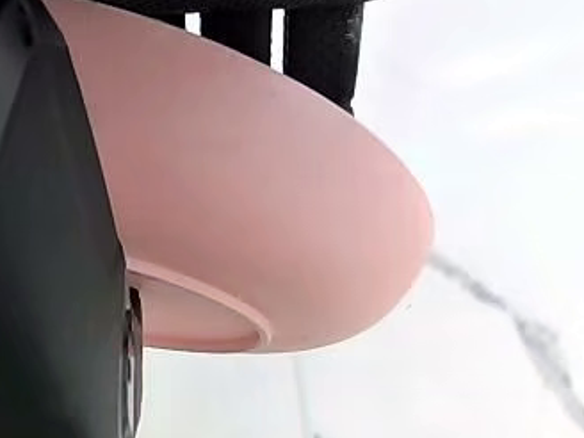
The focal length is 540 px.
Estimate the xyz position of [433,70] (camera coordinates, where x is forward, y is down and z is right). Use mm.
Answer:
(398, -107, 99)

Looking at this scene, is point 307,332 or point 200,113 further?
point 307,332

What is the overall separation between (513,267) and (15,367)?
34.7cm

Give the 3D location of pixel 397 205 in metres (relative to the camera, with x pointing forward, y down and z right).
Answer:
(0.110, -0.003, 0.020)

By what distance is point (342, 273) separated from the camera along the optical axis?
115 millimetres

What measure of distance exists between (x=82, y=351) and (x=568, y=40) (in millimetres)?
392

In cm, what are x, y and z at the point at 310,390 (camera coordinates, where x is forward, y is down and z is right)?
(38.8, 11.5, 1.1)

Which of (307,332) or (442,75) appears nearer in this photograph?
(307,332)

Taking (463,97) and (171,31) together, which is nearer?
(171,31)

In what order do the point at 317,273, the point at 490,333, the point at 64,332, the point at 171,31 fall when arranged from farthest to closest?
the point at 490,333, the point at 317,273, the point at 171,31, the point at 64,332

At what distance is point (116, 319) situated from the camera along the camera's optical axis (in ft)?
0.24

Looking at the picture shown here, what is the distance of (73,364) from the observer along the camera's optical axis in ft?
0.20

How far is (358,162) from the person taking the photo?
0.331ft

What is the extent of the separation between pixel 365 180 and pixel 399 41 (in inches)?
13.30

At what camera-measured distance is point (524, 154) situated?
37.1cm

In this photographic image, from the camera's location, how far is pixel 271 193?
97 mm

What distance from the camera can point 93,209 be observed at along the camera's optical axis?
6.4 centimetres

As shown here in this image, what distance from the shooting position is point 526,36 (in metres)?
0.38

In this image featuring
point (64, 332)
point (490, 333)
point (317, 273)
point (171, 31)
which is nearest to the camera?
point (64, 332)

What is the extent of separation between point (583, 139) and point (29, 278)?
14.68 inches

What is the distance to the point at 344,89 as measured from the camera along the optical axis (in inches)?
4.51

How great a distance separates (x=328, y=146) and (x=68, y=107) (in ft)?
0.16

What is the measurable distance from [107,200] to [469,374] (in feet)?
1.09
